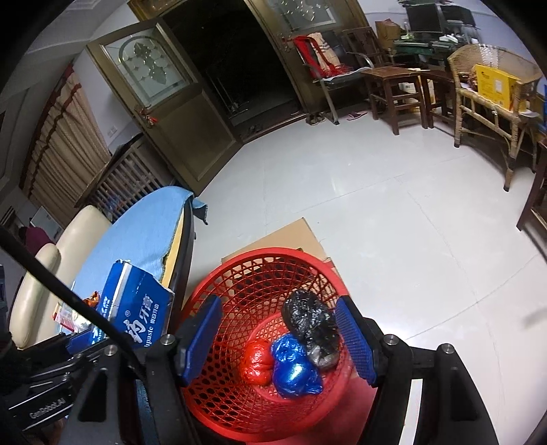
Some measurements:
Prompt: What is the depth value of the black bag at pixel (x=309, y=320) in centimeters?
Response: Around 24.7 cm

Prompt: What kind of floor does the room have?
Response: Pale, glossy tiles

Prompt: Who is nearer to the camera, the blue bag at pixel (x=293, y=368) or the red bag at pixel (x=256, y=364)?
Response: The blue bag

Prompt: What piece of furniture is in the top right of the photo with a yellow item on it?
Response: It is a wicker armchair.

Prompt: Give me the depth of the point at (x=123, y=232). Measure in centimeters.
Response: Around 53.0 cm

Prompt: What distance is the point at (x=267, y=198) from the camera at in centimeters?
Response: Around 139.5 cm

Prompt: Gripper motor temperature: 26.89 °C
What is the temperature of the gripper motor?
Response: The gripper motor is at 26.89 °C.

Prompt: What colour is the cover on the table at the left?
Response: Light blue

